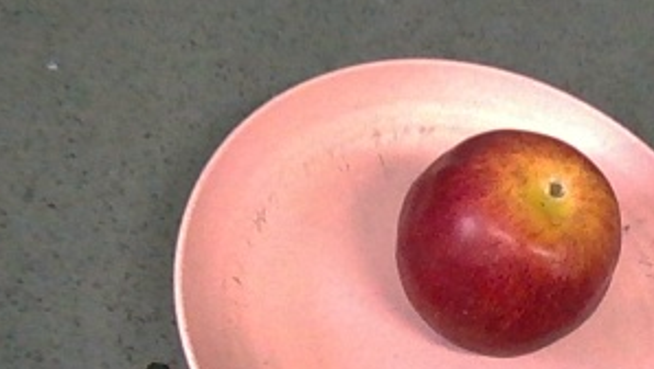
Please work out how wide the apple is. Report lengths in m.

0.078 m

Need depth of the apple from the camera. Report lengths in m.

0.292 m

